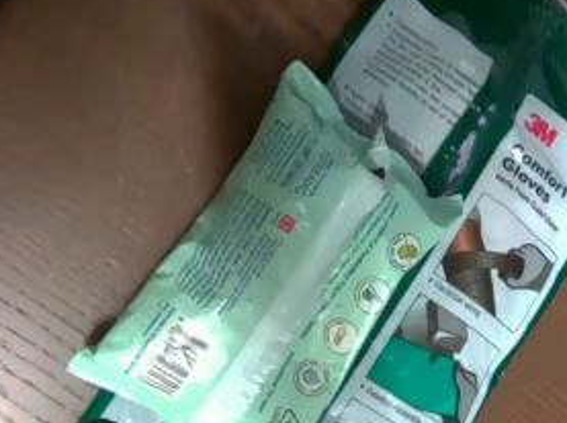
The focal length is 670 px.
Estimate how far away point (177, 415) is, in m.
0.223
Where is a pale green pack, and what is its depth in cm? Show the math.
Position in the image: (234, 342)
Opposite edges: (194, 225), (357, 346)
Size in pixels = sqrt((357 - 194)^2 + (346 - 225)^2) = 203 px
Physical size ≈ 6.9 cm
Distance from the camera = focal length * physical size / size in pixels = 670 * 6.9 / 203 = 22.8 cm
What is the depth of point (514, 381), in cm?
29.3
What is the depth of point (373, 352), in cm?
25.4
